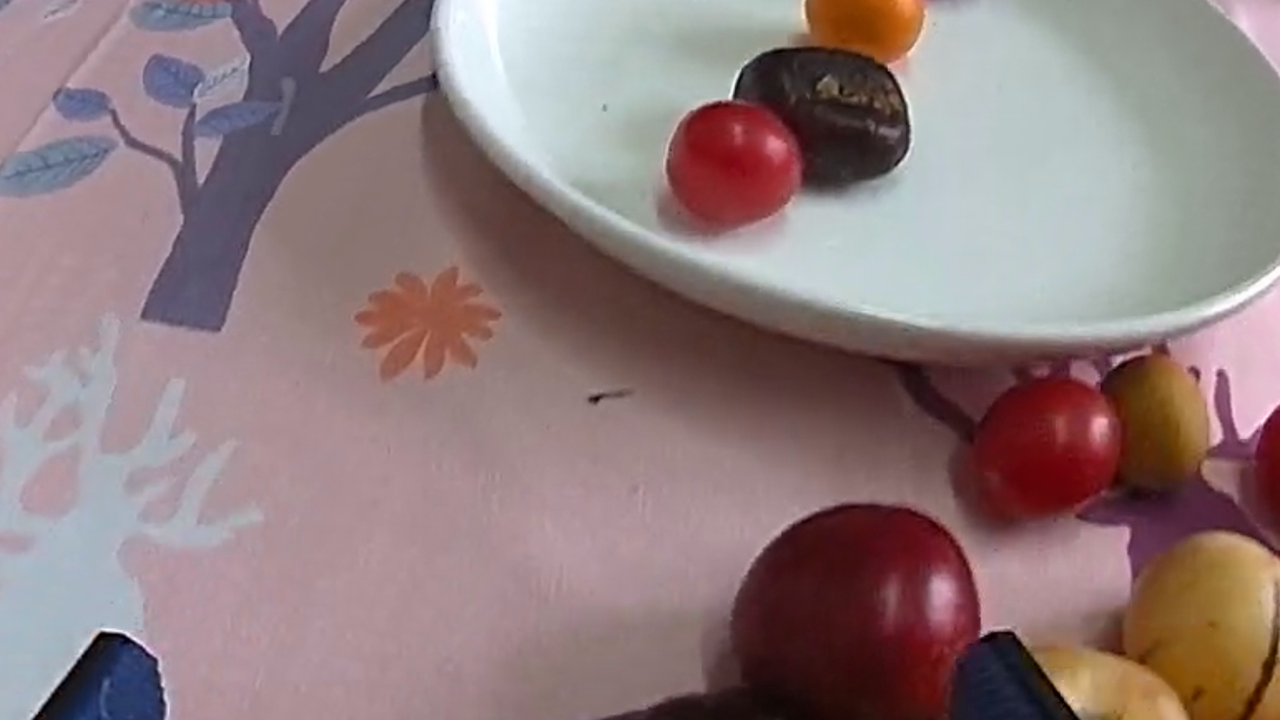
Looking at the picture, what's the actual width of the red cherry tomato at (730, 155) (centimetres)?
3.1 cm
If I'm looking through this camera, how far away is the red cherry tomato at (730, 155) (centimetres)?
22.3 cm
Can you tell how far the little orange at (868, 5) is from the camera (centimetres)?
27.4 cm
